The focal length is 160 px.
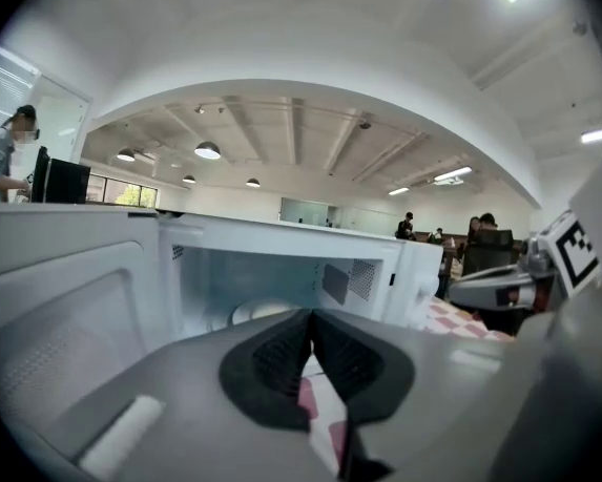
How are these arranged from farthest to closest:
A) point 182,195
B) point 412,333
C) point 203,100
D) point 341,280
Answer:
point 182,195 → point 203,100 → point 341,280 → point 412,333

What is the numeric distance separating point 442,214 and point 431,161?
5.720 feet

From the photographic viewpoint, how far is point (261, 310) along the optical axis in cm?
29.5

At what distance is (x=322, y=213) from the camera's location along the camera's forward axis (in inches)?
214.50

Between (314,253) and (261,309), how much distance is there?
188mm

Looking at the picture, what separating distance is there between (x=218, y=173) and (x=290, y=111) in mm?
3338

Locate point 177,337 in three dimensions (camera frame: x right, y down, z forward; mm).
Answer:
(-149, 119, 149)

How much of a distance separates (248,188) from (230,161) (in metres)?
1.14

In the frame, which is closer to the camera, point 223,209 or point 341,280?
point 341,280

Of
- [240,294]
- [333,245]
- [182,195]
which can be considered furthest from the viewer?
[182,195]

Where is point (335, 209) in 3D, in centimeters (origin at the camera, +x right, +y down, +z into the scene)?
(117.8, -106.9, 522.0)

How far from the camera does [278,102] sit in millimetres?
2444

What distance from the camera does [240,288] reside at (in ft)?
1.36

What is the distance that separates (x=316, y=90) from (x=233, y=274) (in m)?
1.50

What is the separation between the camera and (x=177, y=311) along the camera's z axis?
0.15m

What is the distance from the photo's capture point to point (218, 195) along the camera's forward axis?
488.2cm

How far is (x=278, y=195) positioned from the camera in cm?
516.3

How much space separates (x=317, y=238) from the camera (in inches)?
7.34

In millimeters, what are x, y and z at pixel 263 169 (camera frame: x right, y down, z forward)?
(-1310, -2437, 5038)

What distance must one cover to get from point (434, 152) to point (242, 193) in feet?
18.73

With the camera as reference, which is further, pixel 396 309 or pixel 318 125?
pixel 318 125

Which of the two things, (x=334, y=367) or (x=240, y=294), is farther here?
(x=240, y=294)

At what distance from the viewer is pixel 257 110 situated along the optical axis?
2.87m
